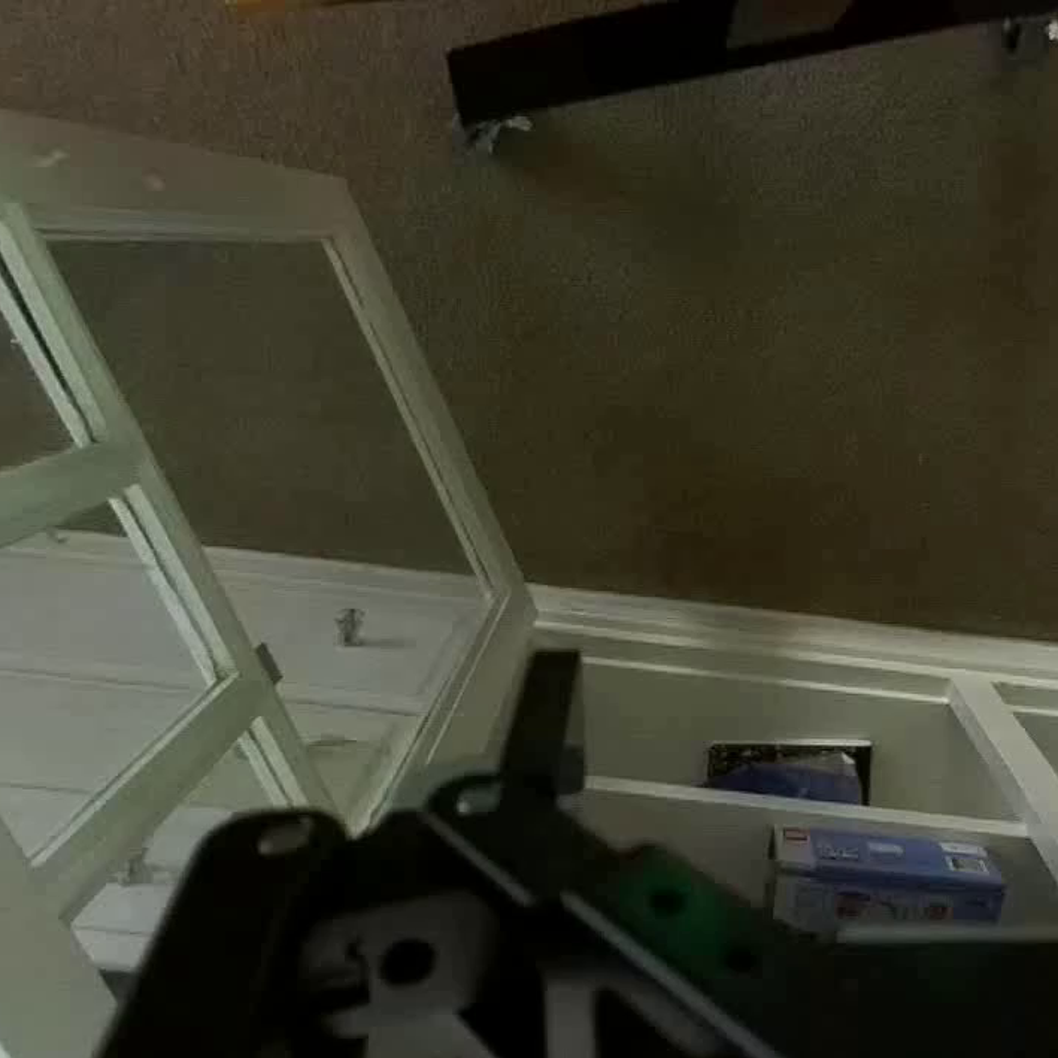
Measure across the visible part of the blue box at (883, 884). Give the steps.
Actual span ≈ 19.4 cm
Opposite edges: (773, 877), (1003, 892)
Span in the image = √((1003 − 773)² + (892 − 877)²) = 230 px
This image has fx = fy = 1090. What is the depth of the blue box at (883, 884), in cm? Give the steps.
Distance = focal length × actual span ÷ span in the image = 1090 × 19.4 ÷ 230 = 91.9 cm
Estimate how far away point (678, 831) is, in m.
0.975
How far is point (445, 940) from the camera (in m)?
0.113
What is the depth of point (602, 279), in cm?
121.1
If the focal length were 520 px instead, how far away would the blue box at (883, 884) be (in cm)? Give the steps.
Distance = focal length × actual span ÷ span in the image = 520 × 19.4 ÷ 230 = 43.9 cm
